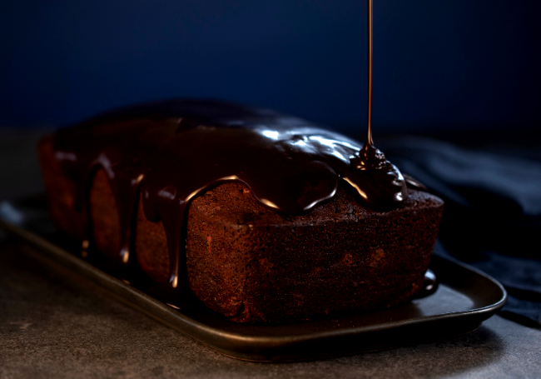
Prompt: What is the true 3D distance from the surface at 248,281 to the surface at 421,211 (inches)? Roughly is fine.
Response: 4 inches.

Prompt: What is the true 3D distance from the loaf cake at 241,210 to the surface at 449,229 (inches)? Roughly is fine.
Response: 8 inches.

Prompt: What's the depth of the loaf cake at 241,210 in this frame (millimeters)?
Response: 388 millimeters.

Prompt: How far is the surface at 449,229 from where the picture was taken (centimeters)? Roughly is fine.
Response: 54 centimeters.

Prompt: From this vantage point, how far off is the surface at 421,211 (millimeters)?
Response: 423 millimeters.

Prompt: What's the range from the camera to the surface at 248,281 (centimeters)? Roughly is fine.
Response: 39 centimeters.

